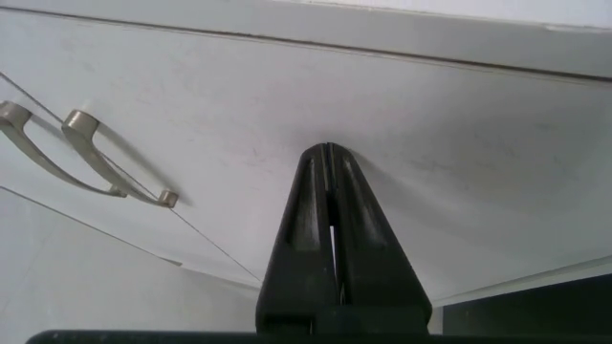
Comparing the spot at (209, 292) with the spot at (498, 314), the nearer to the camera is the spot at (498, 314).
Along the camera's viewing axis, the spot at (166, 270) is 840 mm out.
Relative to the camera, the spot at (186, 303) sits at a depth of 814 mm.
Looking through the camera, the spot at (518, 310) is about 487 mm away.
